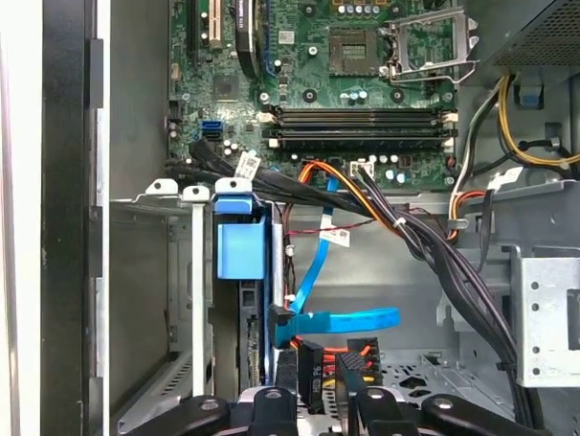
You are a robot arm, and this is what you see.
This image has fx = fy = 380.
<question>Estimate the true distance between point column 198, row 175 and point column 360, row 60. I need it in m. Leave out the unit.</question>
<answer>0.171</answer>
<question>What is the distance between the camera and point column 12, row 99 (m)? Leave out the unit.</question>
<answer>0.345</answer>
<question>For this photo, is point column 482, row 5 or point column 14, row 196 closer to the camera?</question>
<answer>point column 482, row 5</answer>
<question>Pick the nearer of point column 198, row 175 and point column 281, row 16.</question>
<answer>point column 198, row 175</answer>
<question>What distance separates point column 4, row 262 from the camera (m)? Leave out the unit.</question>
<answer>0.340</answer>
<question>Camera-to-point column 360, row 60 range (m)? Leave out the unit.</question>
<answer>0.324</answer>
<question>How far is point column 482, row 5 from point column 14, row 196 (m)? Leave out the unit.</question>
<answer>0.426</answer>
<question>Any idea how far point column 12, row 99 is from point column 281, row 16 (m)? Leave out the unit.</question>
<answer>0.254</answer>
